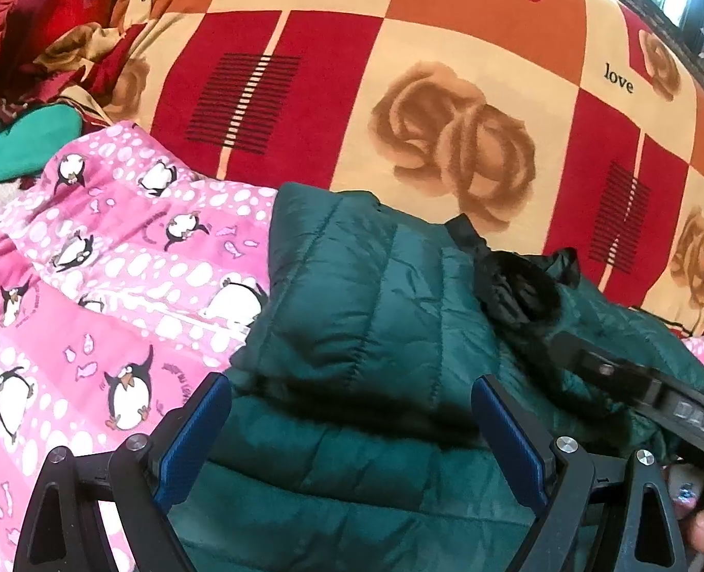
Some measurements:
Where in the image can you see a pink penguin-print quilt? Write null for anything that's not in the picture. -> 99,289
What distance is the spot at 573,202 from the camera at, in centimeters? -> Maybe 31.6 centimetres.
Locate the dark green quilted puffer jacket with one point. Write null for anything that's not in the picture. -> 356,330
